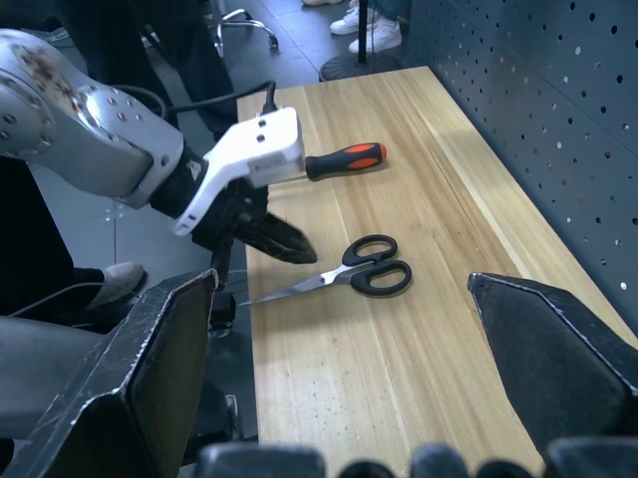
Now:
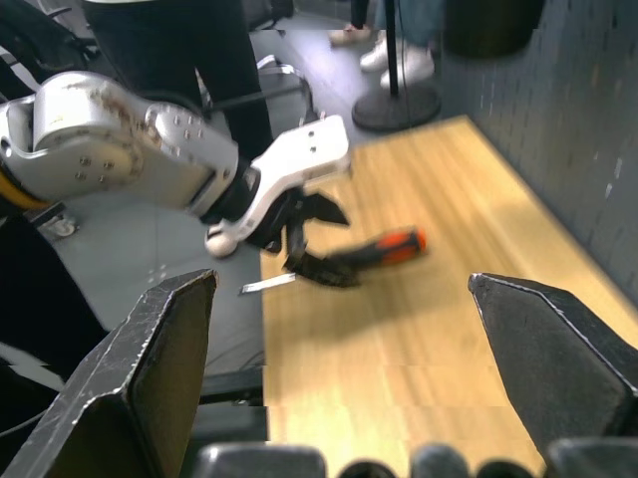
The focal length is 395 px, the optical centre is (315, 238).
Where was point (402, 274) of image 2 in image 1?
[365, 178]
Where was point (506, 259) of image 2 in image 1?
[451, 172]
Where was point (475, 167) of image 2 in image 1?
[432, 104]
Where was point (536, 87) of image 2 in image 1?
[487, 30]
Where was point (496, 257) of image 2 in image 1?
[443, 170]
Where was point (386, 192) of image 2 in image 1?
[355, 118]
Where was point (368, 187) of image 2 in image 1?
[339, 113]
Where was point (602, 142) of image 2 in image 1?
[532, 73]
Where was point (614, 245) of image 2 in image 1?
[533, 159]
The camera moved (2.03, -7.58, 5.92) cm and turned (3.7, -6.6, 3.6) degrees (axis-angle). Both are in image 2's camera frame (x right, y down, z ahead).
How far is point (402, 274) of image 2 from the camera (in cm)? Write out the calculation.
Same point in image 1: (365, 178)
Lens distortion: small
Without the rotation = (365, 178) rotated by (-3.7, 6.6, -3.6) degrees = (408, 198)
Disparity in y = 198 - 274 = -76 px
Pixels from centre = 198 - 238 = -40 px
Depth = (focal length * move down - pixels from centre * move ahead) / disparity = (395 * (-7.58) - (-40) * 5.92) / (-76) = (-2994.1 - (-236.8)) / (-76) = -2757.3 / (-76) = 36.3 cm
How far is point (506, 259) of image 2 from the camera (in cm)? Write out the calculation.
Same point in image 1: (451, 172)
Lens distortion: small
Without the rotation = (451, 172) rotated by (-3.7, 6.6, -3.6) degrees = (499, 185)
Disparity in y = 185 - 259 = -74 px
Pixels from centre = 185 - 238 = -53 px
Depth = (focal length * move down - pixels from centre * move ahead) / disparity = (395 * (-7.58) - (-53) * 5.92) / (-74) = (-2994.1 - (-313.76)) / (-74) = -2680.34 / (-74) = 36.2 cm
